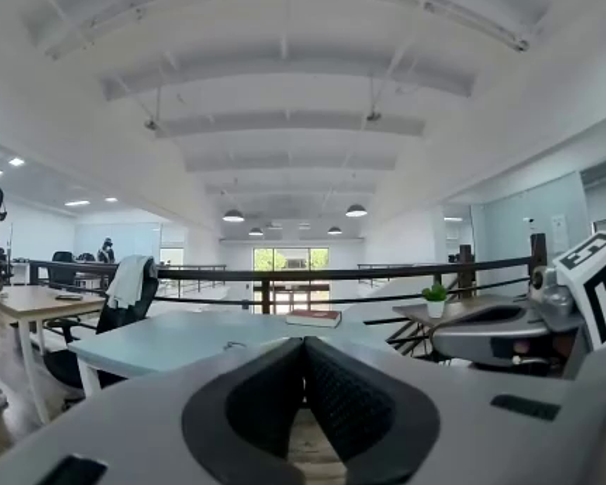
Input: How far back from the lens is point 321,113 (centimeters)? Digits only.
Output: 381
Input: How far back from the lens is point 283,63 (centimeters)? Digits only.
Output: 235
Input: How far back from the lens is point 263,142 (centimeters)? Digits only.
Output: 455
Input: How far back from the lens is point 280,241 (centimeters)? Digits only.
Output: 632
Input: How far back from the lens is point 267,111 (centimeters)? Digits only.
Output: 371
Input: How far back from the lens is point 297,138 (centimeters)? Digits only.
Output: 447
